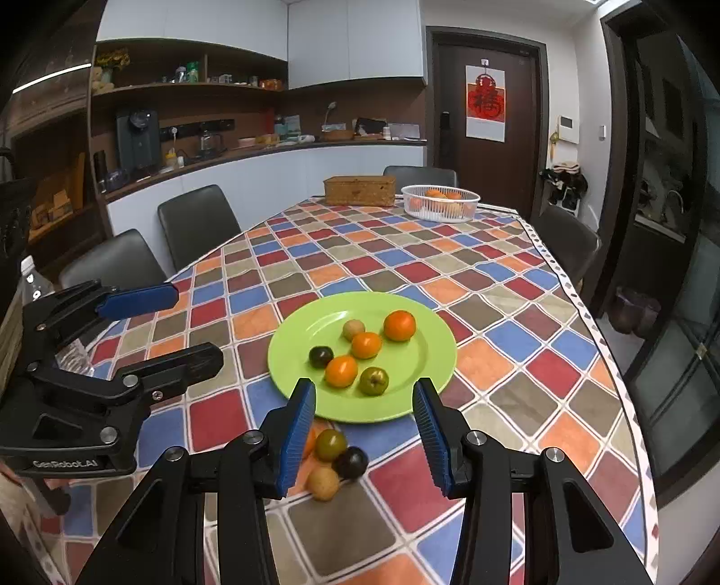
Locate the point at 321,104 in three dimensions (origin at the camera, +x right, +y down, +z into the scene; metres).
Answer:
(-0.349, -1.700, 1.817)

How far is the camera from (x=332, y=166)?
1874mm

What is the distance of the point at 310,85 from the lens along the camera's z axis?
4.989 feet

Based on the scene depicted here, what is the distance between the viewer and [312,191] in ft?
6.627

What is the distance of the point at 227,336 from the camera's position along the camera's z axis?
362mm

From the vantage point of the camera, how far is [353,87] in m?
1.628

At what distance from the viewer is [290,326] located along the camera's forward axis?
13.74 inches

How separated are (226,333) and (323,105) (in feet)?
7.398

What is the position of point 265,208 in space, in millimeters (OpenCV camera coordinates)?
(-607, -629, 1555)

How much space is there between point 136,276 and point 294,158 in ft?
4.760

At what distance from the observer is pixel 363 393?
0.902 ft

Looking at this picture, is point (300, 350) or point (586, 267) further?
point (586, 267)

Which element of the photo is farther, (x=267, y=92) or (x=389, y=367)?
(x=267, y=92)

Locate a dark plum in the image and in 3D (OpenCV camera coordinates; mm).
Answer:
(351, 462), at (-10, 121, 197)

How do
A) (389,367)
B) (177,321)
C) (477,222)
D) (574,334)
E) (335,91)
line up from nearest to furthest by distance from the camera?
(389,367) < (574,334) < (177,321) < (477,222) < (335,91)

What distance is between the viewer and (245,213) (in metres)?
1.382

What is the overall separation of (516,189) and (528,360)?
7.402ft

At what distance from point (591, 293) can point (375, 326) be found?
75.77 inches

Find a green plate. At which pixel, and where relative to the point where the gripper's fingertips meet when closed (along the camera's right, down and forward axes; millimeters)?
(405, 367), offset (45, 28, 176)
